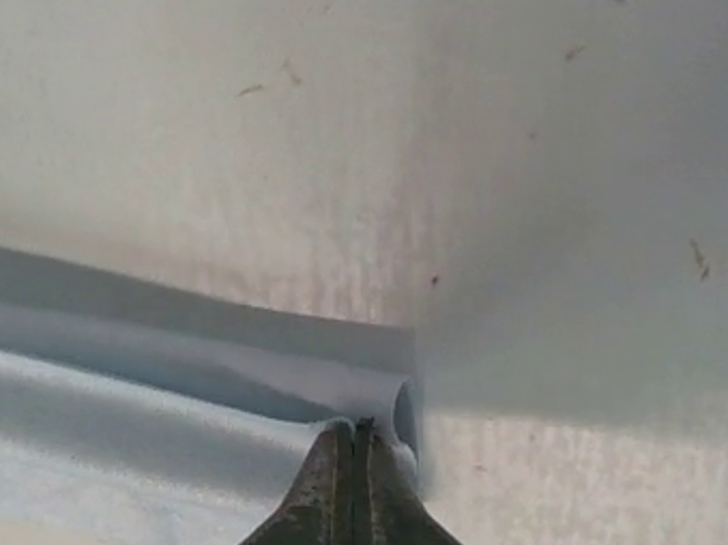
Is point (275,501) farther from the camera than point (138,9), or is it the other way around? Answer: Point (275,501)
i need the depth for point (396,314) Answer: About 15.1 centimeters
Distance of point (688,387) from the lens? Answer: About 13.8 centimeters
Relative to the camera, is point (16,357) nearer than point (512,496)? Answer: Nope
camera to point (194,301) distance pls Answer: About 16.4 centimeters
